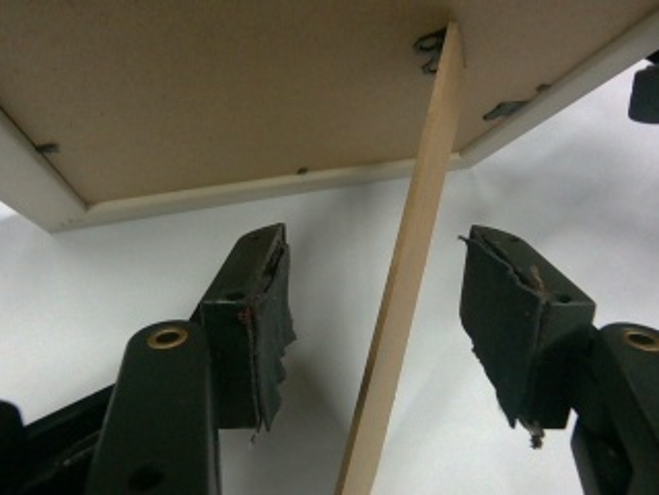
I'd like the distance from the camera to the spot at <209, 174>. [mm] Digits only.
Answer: 212
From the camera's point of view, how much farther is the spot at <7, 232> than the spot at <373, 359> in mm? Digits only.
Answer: 96
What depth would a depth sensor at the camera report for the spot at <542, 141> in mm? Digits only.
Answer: 326
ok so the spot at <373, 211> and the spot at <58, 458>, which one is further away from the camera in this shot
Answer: spot at <373, 211>
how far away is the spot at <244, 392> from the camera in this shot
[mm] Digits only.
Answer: 79
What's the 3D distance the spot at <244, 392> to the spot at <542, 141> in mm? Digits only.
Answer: 319
